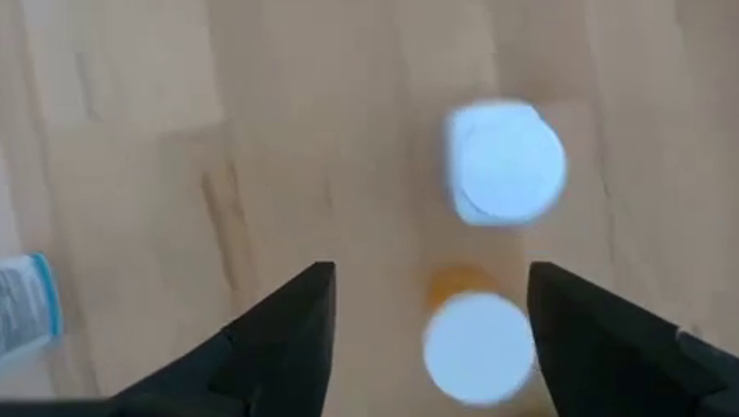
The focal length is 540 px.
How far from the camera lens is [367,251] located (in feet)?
0.924

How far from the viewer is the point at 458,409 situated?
28.8 centimetres

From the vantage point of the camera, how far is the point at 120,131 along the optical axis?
0.285 m

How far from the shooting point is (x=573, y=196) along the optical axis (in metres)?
0.268

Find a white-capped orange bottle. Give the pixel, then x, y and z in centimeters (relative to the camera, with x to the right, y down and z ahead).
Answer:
[478,343], at (4.4, 5.4, 21.3)

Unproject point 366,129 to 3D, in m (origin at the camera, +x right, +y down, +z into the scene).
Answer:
(-0.001, -0.041, 0.274)

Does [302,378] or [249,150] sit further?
[249,150]

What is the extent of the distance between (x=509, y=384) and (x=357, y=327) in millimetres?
96

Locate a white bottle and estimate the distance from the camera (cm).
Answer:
[506,163], 18.6 cm

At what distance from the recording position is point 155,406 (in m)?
0.040

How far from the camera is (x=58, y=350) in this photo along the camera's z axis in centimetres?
30.4

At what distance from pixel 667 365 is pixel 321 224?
0.226 m

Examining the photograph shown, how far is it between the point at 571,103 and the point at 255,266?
18.5 centimetres

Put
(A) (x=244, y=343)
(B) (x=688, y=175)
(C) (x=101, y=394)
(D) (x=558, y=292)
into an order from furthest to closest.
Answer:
(C) (x=101, y=394) > (B) (x=688, y=175) > (D) (x=558, y=292) > (A) (x=244, y=343)

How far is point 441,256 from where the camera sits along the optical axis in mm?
278

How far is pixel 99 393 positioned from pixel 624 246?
29.7 centimetres

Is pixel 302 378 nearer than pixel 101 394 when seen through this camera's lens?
Yes

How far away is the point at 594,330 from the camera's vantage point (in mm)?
82

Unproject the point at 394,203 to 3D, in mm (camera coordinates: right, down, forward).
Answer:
(13, -3, 277)
